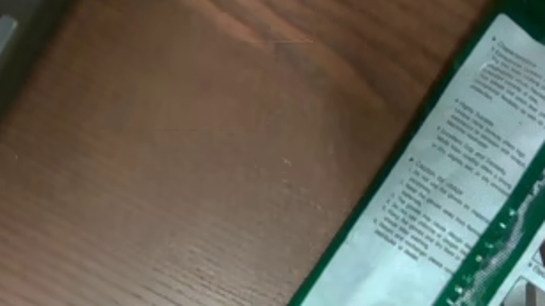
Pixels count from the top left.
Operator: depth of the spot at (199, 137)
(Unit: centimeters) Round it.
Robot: 28 centimeters.
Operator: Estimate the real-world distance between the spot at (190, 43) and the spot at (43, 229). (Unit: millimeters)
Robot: 109 millimeters.
